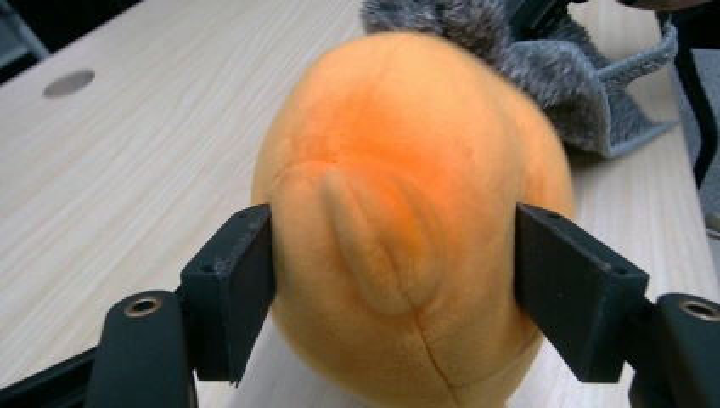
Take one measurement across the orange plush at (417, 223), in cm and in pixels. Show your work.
Real size: about 6.9 cm
Endpoints: (254, 184), (511, 246)
Apparent size = sqrt((511 - 254)^2 + (246 - 184)^2) = 264 px
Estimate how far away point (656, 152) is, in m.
0.214
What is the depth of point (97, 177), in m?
0.267
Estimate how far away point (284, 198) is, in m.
0.088
